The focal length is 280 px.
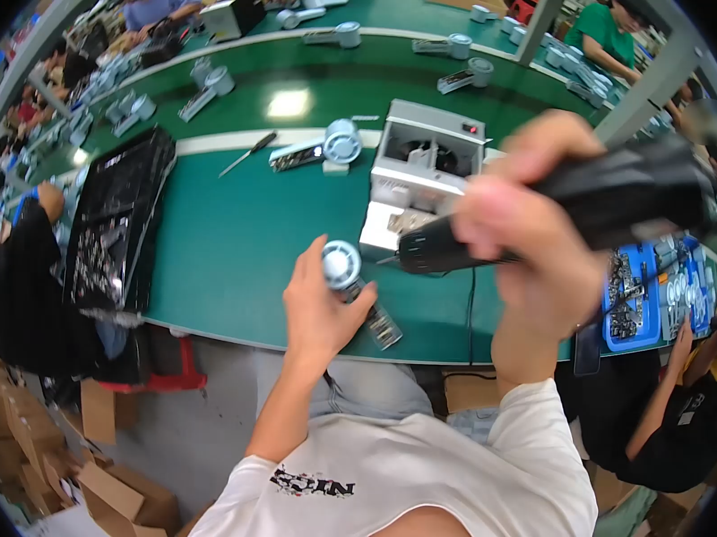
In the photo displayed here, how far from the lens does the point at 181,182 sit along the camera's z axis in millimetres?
445

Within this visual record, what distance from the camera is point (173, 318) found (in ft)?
1.293

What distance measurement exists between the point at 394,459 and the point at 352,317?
0.203m

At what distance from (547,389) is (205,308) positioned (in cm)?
50.3

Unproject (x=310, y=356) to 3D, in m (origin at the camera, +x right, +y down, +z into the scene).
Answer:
(-0.054, 0.100, 0.298)

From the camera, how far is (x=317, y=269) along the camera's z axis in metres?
0.311

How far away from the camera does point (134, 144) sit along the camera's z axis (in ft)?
1.427

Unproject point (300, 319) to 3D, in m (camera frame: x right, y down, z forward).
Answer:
(-0.065, 0.056, 0.299)

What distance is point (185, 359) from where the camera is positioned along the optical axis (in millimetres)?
934

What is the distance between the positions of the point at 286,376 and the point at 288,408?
0.049 meters

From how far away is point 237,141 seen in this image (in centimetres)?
46.6

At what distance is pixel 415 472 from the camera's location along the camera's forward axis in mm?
254

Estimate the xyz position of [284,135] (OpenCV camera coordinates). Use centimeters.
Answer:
(-14.0, -25.6, 46.9)

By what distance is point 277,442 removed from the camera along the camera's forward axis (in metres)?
0.319

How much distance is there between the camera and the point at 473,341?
1.201 feet
